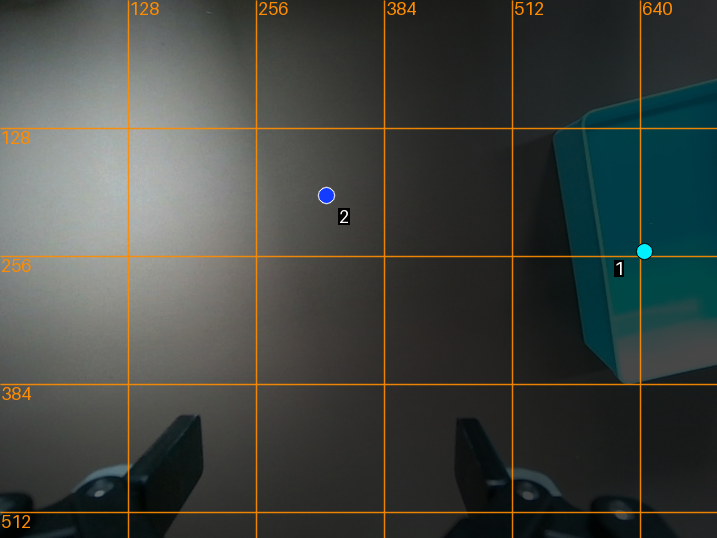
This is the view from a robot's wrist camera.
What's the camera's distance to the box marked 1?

0.580 m

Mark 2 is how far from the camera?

0.571 m

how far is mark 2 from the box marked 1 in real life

0.435 m

